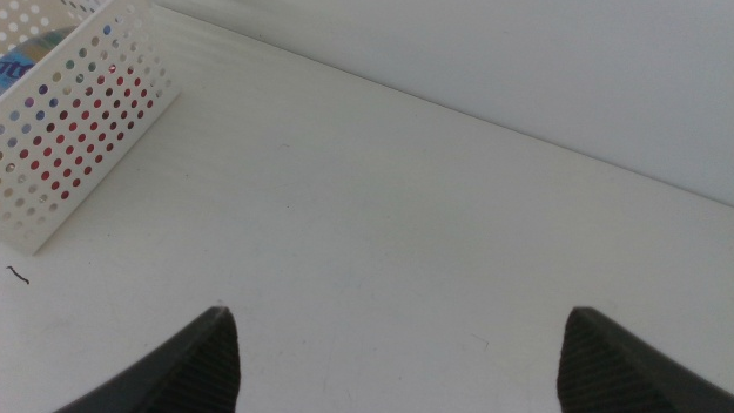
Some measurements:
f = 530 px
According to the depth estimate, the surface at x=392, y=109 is 555mm from the camera.
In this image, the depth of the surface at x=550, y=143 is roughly 518mm.
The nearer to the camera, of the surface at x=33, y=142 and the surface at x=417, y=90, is the surface at x=33, y=142.
